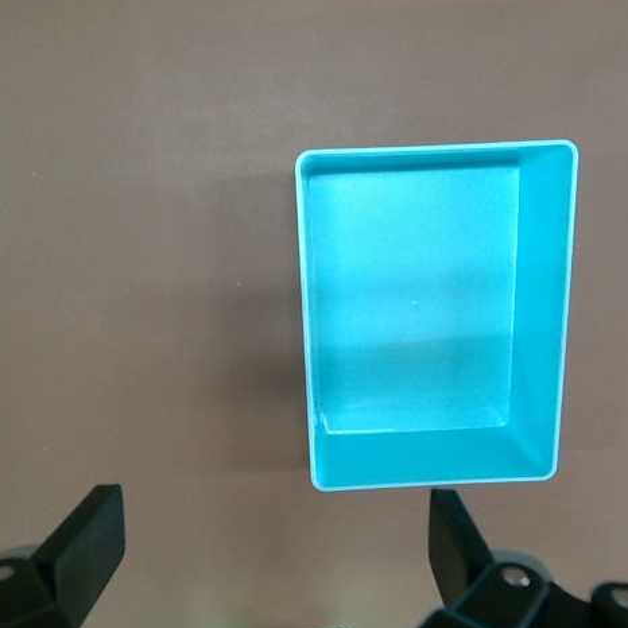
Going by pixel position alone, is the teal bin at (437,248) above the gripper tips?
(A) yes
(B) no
A
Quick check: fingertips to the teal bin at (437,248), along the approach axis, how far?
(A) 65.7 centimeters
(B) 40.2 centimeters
B
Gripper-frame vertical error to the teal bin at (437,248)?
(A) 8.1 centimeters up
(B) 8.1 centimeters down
A
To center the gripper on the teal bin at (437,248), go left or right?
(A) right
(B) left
A
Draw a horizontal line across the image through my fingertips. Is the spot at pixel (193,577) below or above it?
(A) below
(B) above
A
